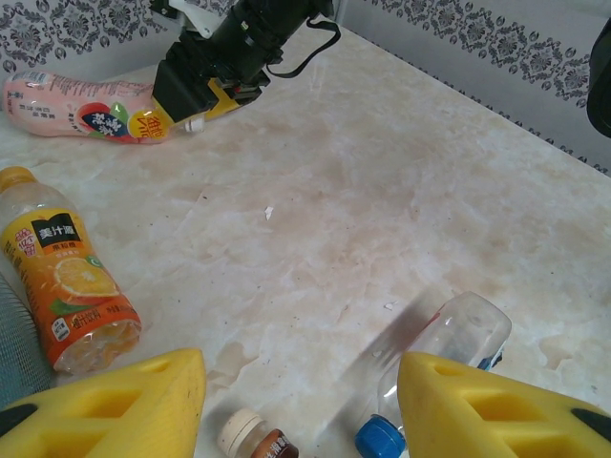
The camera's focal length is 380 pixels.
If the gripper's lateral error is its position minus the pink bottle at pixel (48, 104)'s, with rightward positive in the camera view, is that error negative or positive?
Positive.
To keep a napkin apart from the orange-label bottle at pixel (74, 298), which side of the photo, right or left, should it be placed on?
Right.
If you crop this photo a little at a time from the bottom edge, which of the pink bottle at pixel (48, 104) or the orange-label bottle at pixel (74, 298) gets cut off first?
The orange-label bottle.
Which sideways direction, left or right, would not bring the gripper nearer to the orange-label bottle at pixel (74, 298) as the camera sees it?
Right.
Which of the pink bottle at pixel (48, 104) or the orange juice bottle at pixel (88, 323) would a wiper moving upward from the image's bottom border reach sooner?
The orange juice bottle.
